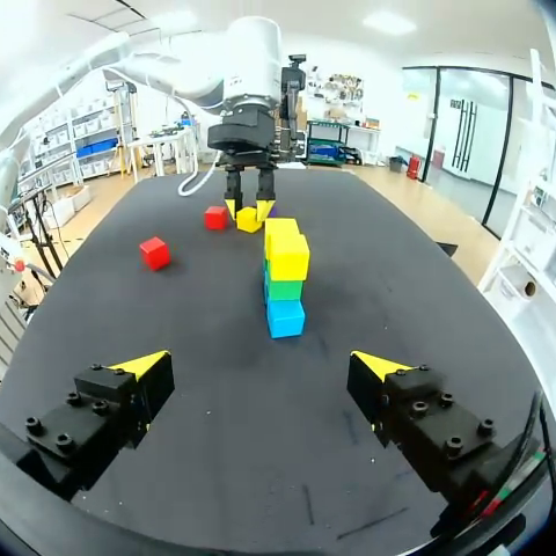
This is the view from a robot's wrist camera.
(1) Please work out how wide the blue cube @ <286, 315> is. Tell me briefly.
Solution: Somewhere near 3.4cm.
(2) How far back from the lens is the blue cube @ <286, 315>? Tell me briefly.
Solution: About 21.9cm.
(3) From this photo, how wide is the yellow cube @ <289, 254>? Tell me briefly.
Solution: 3.1cm or so.
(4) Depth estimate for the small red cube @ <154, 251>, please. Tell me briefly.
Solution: Approximately 30.1cm.
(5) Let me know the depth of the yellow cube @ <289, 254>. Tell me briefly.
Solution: Roughly 19.4cm from the viewpoint.
